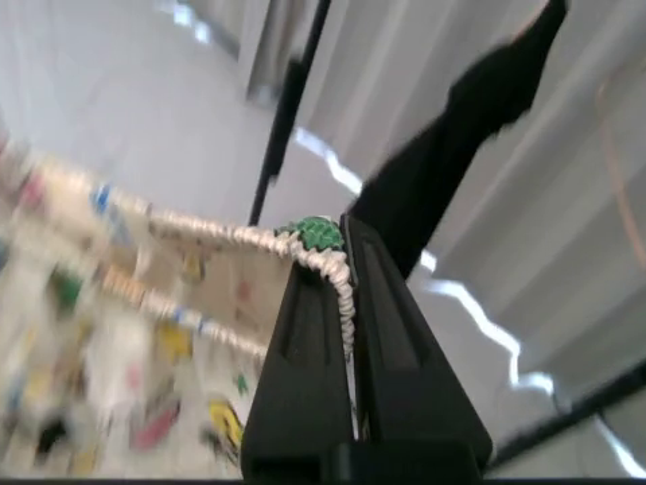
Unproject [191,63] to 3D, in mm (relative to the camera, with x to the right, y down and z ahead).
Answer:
(-638, -866, 2087)

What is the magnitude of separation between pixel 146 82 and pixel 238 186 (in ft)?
2.36

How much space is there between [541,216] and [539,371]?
0.48 m

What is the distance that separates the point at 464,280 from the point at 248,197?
827mm

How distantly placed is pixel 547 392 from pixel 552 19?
1.19 m

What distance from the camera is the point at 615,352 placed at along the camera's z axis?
121.5 centimetres

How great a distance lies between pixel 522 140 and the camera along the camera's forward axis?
1263 millimetres

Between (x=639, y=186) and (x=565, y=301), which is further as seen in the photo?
(x=565, y=301)

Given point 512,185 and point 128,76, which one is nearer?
point 512,185

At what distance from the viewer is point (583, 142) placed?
3.775 feet

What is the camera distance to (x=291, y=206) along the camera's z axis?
1657mm

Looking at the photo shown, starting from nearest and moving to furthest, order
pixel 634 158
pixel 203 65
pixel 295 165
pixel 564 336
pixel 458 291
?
pixel 634 158 → pixel 564 336 → pixel 458 291 → pixel 295 165 → pixel 203 65

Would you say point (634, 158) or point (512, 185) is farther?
point (512, 185)

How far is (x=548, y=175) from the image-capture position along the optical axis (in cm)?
123.7

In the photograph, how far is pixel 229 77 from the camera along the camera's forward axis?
210.2 centimetres

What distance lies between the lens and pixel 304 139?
1.95 m

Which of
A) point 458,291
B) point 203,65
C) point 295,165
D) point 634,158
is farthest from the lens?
point 203,65

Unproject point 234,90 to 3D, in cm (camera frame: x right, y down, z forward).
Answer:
(-41.6, -71.3, 203.8)

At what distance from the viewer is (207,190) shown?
1569 mm

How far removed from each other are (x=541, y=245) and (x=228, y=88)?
1500mm

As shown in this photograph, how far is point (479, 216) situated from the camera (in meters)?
1.41

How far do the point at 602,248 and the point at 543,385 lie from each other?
48.7 centimetres

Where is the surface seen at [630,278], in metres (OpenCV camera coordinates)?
(0.778, 0.090, 1.141)
